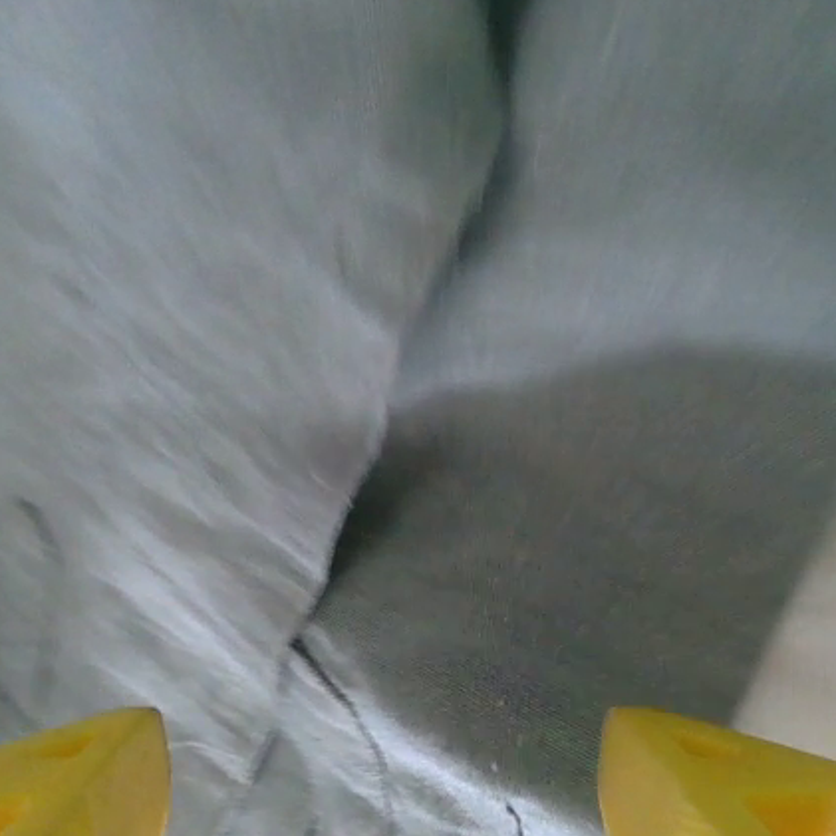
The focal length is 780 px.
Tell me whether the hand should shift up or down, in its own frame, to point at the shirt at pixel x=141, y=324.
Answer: Up.
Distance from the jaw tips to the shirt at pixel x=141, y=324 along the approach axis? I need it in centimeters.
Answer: 8.5 centimeters.
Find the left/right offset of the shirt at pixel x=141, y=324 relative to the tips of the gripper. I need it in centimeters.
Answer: 4.8 centimeters left.
